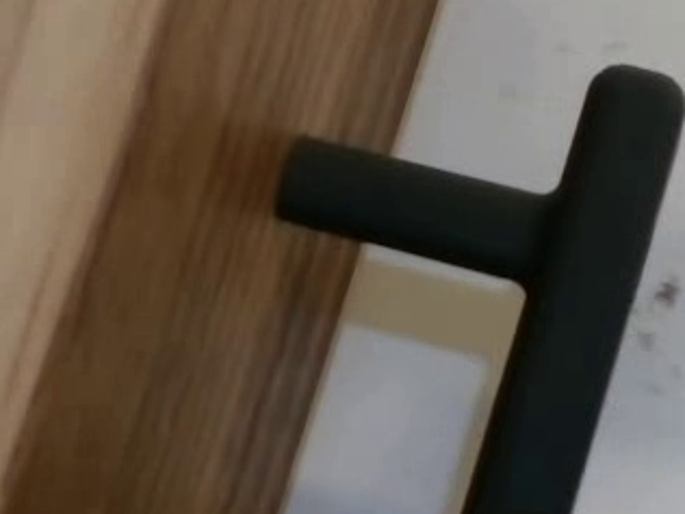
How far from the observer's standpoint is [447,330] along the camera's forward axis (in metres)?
0.262

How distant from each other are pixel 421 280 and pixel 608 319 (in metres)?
0.097

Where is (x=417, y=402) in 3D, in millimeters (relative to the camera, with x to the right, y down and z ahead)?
(15, 29, 260)

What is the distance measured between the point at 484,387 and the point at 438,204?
0.079 m

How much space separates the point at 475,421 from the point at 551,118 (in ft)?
0.210

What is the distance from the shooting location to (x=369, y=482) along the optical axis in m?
0.259

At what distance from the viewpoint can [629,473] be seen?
0.245 metres

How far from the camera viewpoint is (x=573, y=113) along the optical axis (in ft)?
0.871

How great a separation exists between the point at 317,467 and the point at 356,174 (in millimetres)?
87

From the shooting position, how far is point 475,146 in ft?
0.883

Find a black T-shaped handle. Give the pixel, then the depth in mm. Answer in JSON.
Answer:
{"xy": [566, 337], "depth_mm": 171}

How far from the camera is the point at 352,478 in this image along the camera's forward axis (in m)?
0.260

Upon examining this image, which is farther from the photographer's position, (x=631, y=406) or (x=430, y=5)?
(x=430, y=5)

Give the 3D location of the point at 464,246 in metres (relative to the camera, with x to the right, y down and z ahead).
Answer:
(0.017, -0.002, 0.184)

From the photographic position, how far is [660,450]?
24.4cm

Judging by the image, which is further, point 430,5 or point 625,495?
point 430,5

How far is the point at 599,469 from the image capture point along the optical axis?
0.246m
